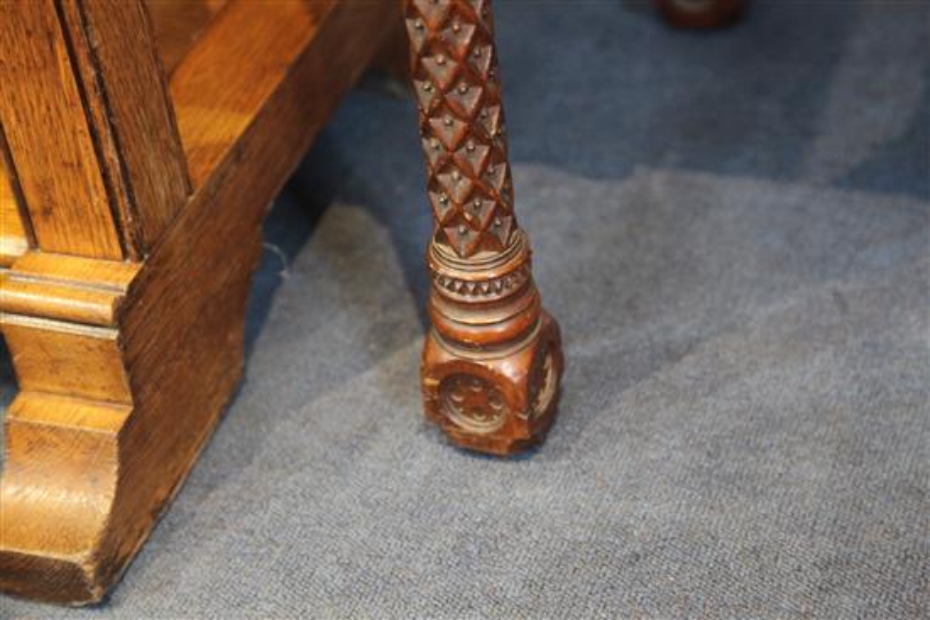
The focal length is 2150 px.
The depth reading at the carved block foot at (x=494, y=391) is 969 millimeters.
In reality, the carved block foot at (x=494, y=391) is 46 millimeters wide.
